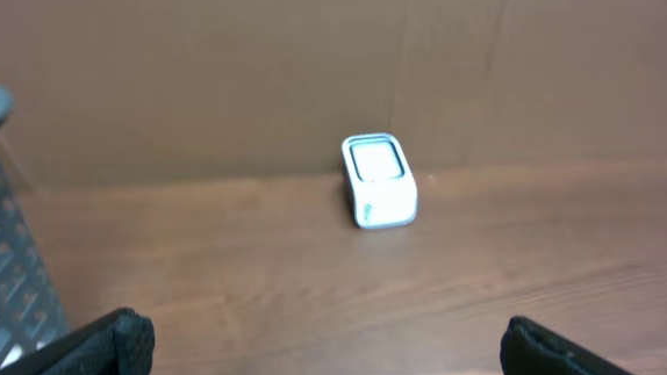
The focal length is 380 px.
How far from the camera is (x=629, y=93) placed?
2.135 feet

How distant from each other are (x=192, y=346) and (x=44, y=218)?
1.183 feet

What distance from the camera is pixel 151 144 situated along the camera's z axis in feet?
2.07

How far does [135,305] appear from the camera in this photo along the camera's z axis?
1.443 feet

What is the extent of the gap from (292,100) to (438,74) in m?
0.23

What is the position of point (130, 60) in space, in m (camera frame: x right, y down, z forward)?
(-0.300, -0.187, 0.551)

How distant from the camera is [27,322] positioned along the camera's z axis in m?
0.27

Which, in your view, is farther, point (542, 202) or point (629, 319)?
point (542, 202)

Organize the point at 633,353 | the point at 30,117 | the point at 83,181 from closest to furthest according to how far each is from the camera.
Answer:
the point at 633,353 → the point at 30,117 → the point at 83,181

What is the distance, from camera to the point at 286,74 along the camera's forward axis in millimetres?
580

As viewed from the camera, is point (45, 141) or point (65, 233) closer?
point (65, 233)

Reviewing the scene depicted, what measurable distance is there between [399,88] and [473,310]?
0.35m

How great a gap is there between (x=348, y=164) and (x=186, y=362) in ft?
1.07

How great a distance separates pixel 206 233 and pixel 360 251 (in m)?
0.22

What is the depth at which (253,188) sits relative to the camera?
63.2 cm

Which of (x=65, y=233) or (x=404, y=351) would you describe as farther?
(x=65, y=233)

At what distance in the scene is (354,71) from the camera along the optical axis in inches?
23.03

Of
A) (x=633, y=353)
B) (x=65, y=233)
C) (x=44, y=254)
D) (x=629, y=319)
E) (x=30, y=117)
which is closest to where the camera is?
(x=633, y=353)

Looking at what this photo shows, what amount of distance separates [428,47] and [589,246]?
365 mm

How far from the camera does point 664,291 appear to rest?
0.47m

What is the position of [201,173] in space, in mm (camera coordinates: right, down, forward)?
(-237, -25, 670)

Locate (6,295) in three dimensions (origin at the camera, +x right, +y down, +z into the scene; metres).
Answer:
(-0.227, 0.075, 0.250)

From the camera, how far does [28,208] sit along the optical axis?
586 mm
